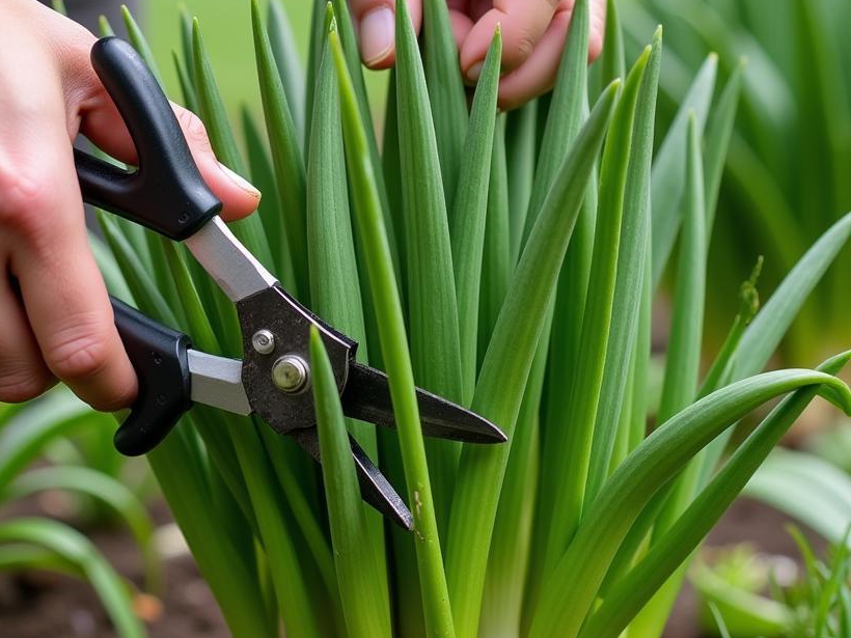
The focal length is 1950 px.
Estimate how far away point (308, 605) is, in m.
0.69
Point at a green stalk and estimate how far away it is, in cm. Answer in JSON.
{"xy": [435, 591], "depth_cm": 61.8}
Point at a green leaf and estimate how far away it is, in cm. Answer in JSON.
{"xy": [512, 373], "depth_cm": 63.0}
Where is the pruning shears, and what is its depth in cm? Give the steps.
Pixel: (253, 300)
Edges: (91, 53), (406, 529)
Size in the image = sqrt((406 - 91)**2 + (529 - 53)**2) = 571 px
Actual size ~ 18.7 cm
Depth = focal length * actual size / size in the image = 1950 * 18.7 / 571 = 63.9 cm
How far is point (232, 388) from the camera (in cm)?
64.3
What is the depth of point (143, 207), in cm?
63.9
